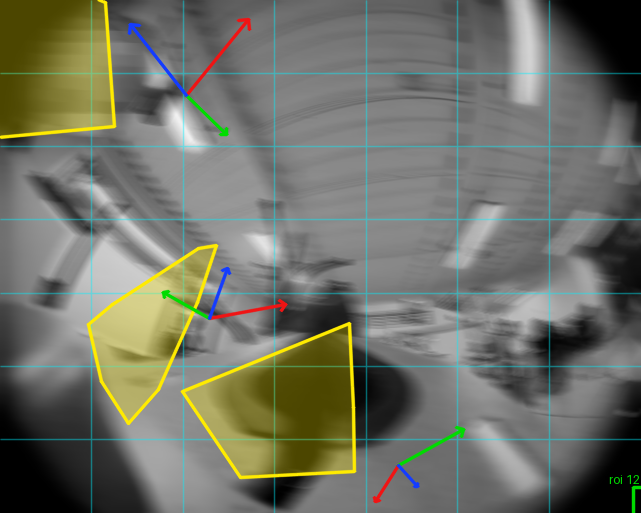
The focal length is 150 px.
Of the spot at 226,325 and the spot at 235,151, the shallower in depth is the spot at 235,151.
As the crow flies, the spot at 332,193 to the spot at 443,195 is 1.3 m.
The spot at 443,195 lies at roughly 1.3 m from the camera.
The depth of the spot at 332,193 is 1.5 m.
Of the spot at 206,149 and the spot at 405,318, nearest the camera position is the spot at 206,149.
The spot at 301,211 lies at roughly 1.7 m from the camera.
